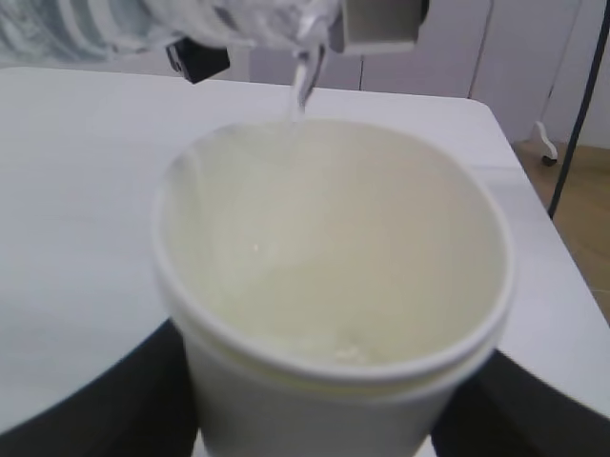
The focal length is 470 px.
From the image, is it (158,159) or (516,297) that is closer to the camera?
(516,297)

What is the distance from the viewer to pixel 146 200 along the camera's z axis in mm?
341

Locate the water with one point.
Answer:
[334, 276]

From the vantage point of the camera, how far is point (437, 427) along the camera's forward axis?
0.103 metres

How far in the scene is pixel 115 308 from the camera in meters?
0.250

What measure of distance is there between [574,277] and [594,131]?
2.048 m

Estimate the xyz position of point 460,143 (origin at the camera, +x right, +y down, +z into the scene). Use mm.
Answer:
(147, -66, 446)

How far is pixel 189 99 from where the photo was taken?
51.8 centimetres

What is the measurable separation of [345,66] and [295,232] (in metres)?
1.648

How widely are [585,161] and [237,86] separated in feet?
6.448

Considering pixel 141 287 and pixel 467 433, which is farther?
pixel 141 287

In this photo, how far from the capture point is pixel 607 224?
1649mm

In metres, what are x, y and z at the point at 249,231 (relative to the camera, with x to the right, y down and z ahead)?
(-0.016, 0.005, 0.130)

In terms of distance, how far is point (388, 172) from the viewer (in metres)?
0.123

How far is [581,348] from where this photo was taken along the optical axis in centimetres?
23.9

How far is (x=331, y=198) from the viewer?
0.130 metres

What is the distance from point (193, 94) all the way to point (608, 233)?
1.586 m

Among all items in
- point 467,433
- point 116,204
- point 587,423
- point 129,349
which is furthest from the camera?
point 116,204
